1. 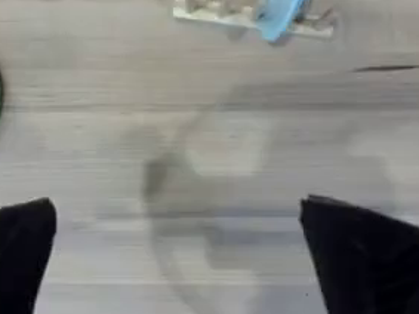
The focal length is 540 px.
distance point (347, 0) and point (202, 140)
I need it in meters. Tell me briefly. That's roughly 0.162 m.
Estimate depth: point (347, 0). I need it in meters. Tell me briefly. I'd say 0.449 m.
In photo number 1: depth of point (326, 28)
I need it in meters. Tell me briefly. Somewhere near 0.439 m.
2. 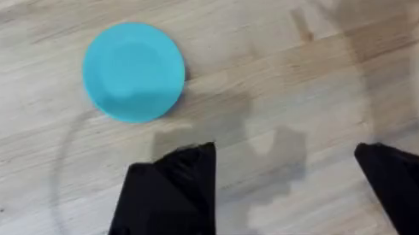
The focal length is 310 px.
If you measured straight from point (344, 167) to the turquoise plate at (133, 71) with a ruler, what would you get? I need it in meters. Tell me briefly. Around 0.293 m.
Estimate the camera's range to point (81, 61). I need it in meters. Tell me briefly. Roughly 0.364 m from the viewpoint.
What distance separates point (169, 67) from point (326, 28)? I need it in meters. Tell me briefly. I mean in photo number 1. Best guess: 0.128 m.
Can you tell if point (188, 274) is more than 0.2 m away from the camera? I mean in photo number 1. yes
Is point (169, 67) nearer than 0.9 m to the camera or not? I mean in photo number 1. yes
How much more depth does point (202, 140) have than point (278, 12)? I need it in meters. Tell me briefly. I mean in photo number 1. That's about 0.082 m.
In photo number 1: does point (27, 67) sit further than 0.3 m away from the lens yes
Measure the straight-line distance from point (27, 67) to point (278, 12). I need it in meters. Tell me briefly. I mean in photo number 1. I'd say 0.212 m.
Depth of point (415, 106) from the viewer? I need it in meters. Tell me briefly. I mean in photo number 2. It's roughly 0.418 m from the lens.
